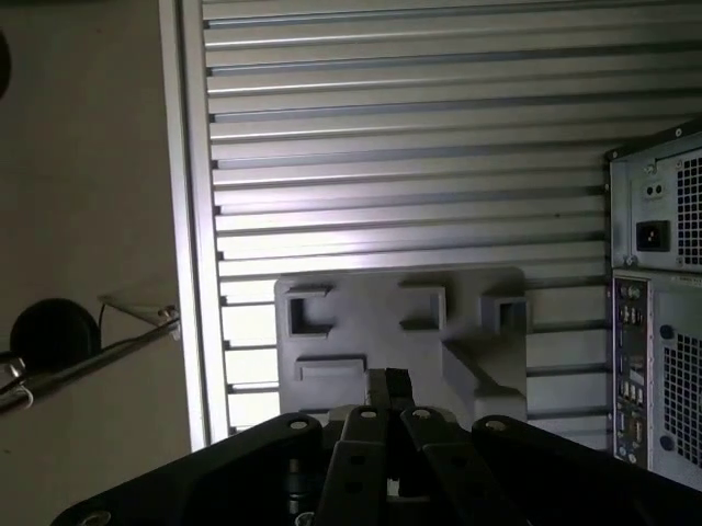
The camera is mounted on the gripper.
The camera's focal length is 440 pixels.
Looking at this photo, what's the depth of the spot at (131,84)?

113.1 cm, roughly.

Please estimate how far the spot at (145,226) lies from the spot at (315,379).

About 96.4 cm, straight-line.

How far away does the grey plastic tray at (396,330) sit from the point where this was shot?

It's about 37.2 cm away.

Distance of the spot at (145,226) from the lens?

About 115.7 cm from the camera.

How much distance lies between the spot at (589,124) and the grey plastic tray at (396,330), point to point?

Roughly 24.2 cm.

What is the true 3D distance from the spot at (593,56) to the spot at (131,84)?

Around 114.0 cm.

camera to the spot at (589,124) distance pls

Approximately 36.8 cm.

